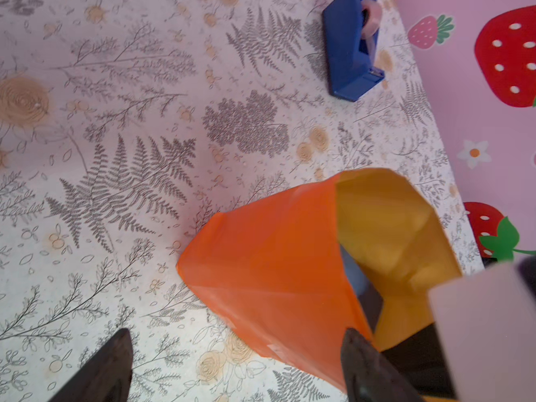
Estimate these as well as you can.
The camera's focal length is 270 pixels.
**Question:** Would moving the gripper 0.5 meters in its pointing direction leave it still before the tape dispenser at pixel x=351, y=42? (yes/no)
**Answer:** No.

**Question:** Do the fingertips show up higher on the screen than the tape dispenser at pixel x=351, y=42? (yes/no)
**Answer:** No.

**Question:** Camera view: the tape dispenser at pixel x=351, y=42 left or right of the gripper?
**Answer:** Right.

